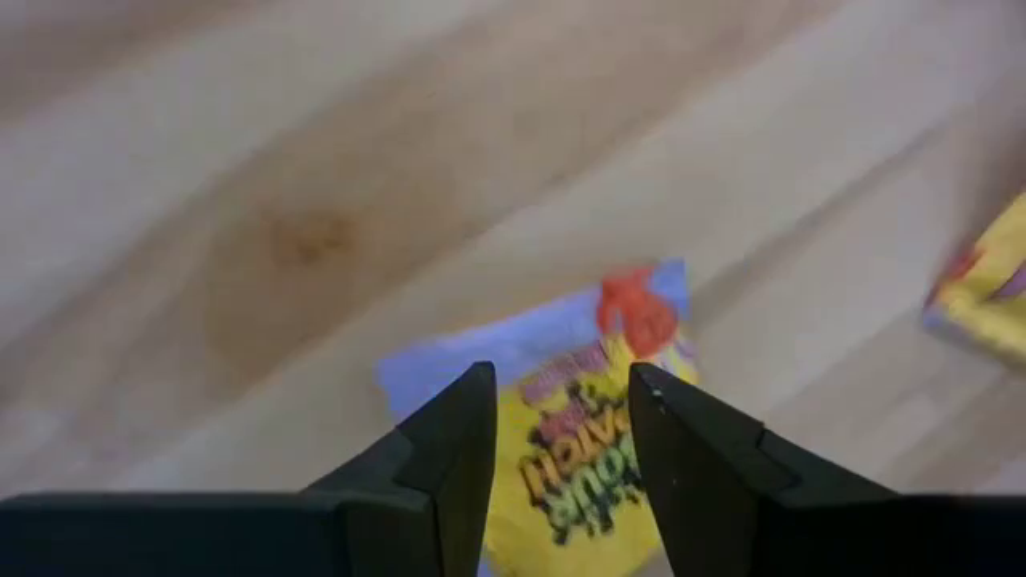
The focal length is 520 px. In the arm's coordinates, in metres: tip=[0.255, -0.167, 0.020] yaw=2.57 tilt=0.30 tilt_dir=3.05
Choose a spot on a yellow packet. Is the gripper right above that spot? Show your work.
Yellow packet: at (571, 441)
Spot straight below the gripper: (534, 351)
Offset right in the image ≈ 0.008 m
Offset up in the image ≈ -0.024 m
Image right, in the arm's axes = (cos(yaw), sin(yaw)) = (cos(2.57), sin(2.57)) = (-0.841, 0.541)
Image up, in the arm's axes = (-sin(yaw), cos(yaw)) = (-0.541, -0.841)
Move = offset right * image right + offset up * image up = 0.008 * (-0.841, 0.541) + (-0.024) * (-0.541, -0.841) = (0.006, 0.025) m
Goal = tip + move = (0.255, -0.167) + (0.006, 0.025) = (0.261, -0.142) m
Length of the move = sqrt(0.006^2 + 0.025^2) = 0.026 m
Lined up (within 0.02 m)? 0.026 >= 0.02, so no
